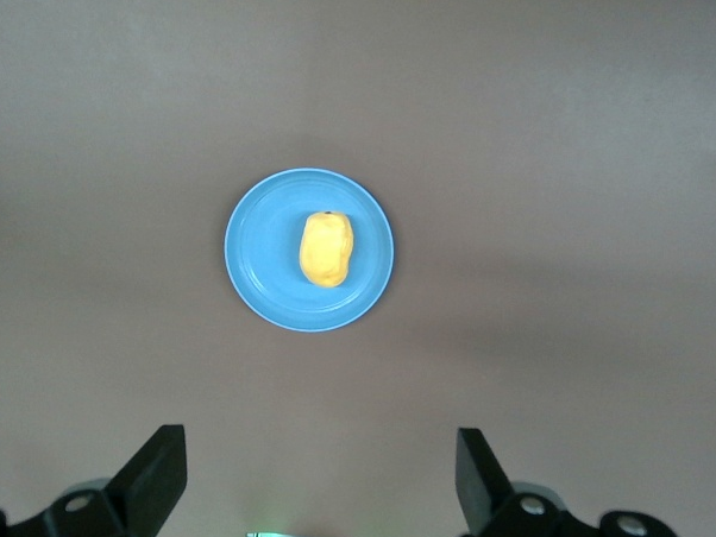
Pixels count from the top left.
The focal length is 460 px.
Seen from the camera, the point at (119,507) lies at a depth of 11.2 cm.
Seen from the camera, the point at (163,271) lies at a depth of 57.8 cm.
Seen from the camera, the point at (522,275) lies at a depth of 58.3 cm.
Seen from the camera, the point at (200,263) lies at a depth of 57.6 cm.
Seen from the camera, the point at (308,12) lies at a depth of 50.2 cm.
